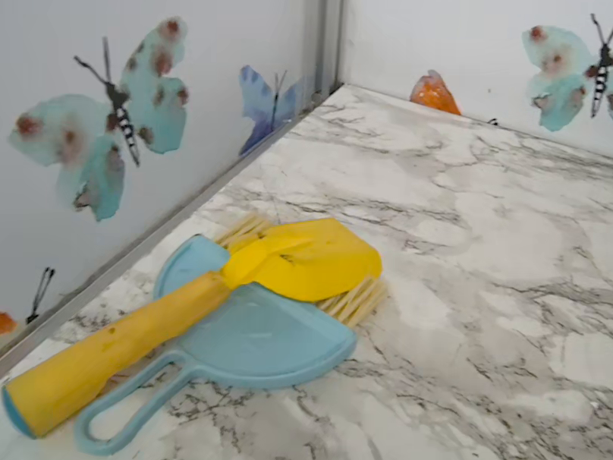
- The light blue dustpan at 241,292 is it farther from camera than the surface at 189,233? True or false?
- False
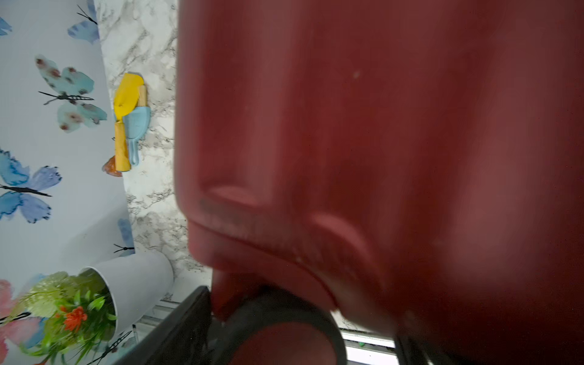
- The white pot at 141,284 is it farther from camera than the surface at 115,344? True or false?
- False
